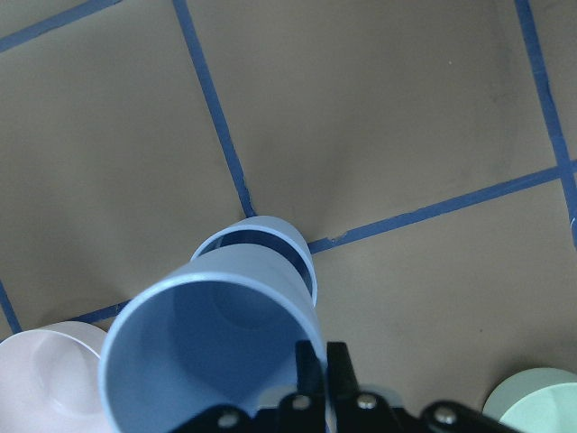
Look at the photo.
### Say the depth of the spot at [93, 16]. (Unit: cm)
About 32.3 cm from the camera.

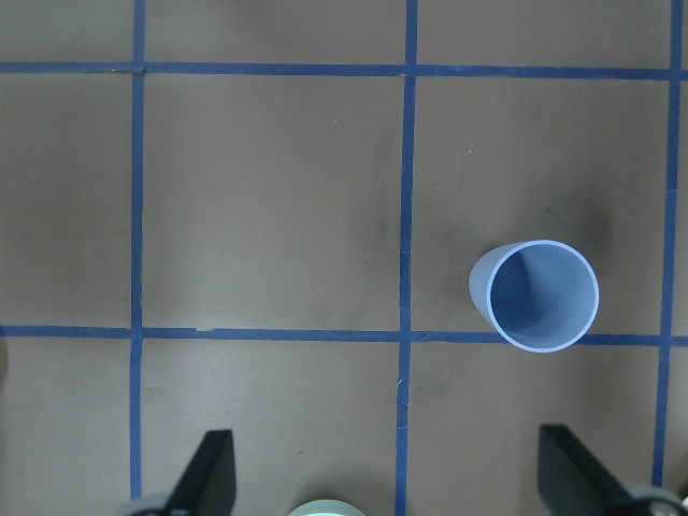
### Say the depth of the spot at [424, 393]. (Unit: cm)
About 45.2 cm from the camera.

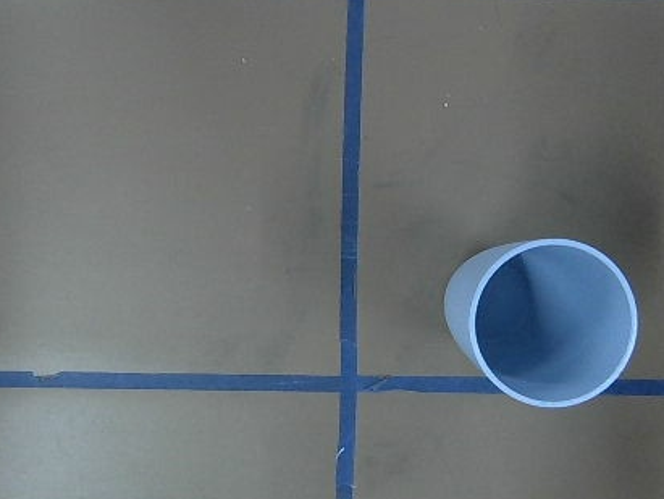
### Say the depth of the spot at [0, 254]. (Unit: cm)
About 42.7 cm from the camera.

